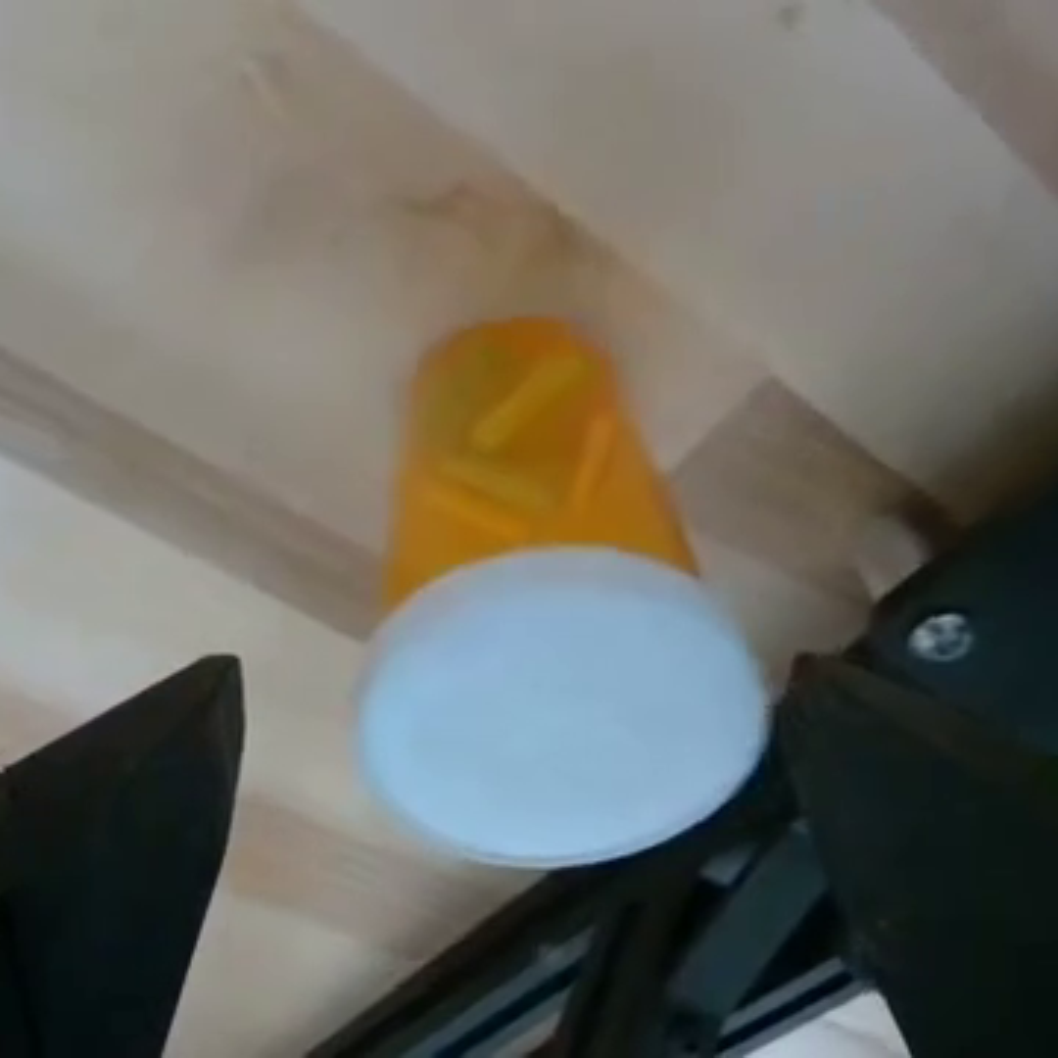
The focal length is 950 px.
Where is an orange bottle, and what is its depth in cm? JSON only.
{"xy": [542, 601], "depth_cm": 9.6}
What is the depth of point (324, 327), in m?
0.148
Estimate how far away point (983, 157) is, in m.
0.134
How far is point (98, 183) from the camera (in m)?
0.135
